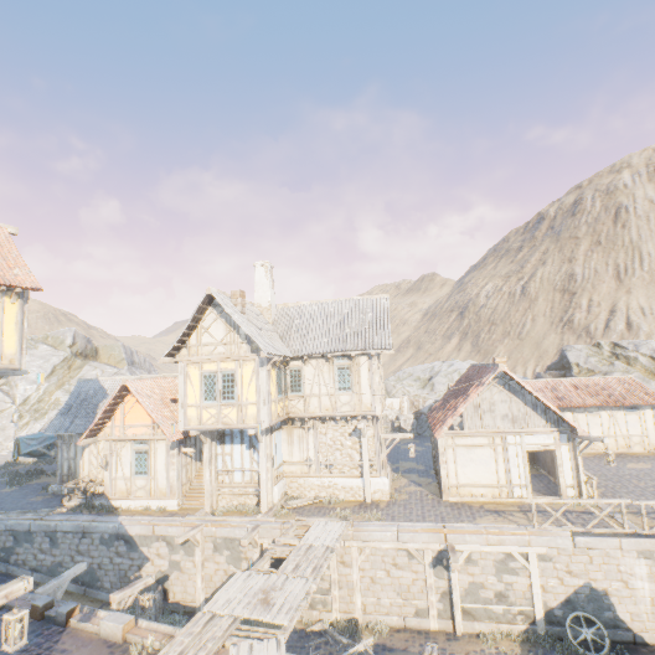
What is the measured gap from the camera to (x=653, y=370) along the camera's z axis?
3274cm

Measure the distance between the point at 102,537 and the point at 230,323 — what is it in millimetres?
11102

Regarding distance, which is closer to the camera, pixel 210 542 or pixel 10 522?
pixel 210 542

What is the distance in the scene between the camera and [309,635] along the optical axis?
588 inches

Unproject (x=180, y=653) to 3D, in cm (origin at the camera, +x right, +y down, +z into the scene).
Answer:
(-328, 724, 908)

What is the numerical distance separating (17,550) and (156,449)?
7385 mm

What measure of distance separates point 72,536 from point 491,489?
19.1 meters

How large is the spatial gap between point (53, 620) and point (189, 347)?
9891 mm

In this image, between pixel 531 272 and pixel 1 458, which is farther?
pixel 531 272

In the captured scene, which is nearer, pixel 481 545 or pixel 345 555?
pixel 481 545

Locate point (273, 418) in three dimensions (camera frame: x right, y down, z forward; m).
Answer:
(-2.41, 4.03, 17.70)

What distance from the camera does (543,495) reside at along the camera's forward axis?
1864cm

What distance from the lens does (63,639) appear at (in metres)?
10.2

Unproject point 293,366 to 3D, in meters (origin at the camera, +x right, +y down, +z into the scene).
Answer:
(-1.74, 1.96, 20.04)

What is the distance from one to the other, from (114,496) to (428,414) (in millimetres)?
17709

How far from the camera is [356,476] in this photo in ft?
64.3

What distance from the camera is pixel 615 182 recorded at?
259 feet

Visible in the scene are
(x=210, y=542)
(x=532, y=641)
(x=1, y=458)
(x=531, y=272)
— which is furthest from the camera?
(x=531, y=272)

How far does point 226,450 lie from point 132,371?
30.5m

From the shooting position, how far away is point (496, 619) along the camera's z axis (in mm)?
14697

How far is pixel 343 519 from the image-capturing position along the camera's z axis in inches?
650

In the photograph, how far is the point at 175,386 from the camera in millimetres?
22668

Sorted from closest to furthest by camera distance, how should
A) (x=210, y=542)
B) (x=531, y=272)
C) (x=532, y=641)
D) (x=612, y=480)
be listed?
(x=532, y=641), (x=210, y=542), (x=612, y=480), (x=531, y=272)
